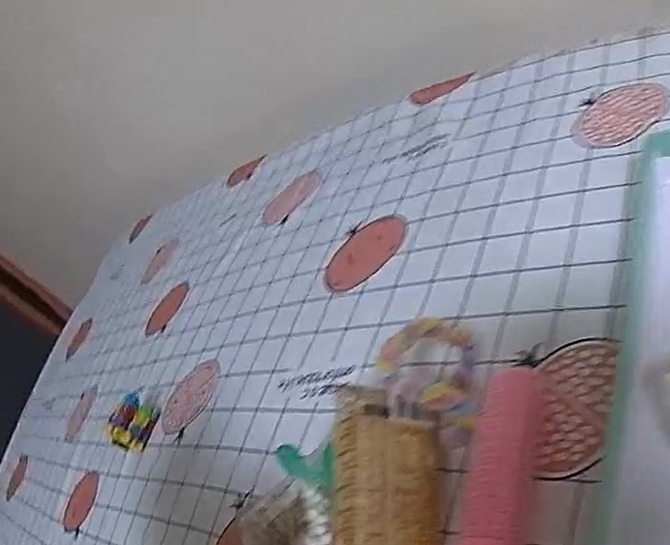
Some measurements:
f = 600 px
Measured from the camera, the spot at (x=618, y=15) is 439 millimetres away.
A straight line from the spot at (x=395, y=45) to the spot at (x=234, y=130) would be 280 millimetres long.
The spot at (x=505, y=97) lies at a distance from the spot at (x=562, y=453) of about 319 millimetres.
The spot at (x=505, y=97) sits 453 millimetres from the camera.
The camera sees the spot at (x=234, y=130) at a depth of 777 millimetres.
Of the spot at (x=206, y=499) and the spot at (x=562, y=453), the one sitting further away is the spot at (x=206, y=499).
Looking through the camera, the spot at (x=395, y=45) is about 572 millimetres away.
